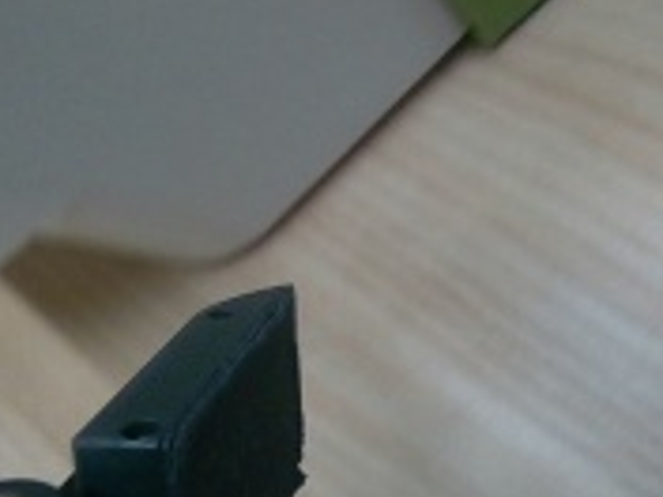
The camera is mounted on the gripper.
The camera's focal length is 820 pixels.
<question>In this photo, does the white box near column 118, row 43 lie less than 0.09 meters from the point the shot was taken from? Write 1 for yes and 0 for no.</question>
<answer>0</answer>
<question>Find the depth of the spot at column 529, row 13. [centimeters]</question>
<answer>Approximately 19.4 centimeters.</answer>
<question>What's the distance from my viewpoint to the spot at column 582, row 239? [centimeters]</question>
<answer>Approximately 15.2 centimeters.</answer>
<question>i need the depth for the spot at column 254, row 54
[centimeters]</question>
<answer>Approximately 15.0 centimeters.</answer>
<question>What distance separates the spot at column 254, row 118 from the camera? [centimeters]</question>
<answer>Approximately 15.6 centimeters.</answer>
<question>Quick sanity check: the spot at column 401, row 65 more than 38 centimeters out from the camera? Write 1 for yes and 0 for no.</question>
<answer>0</answer>
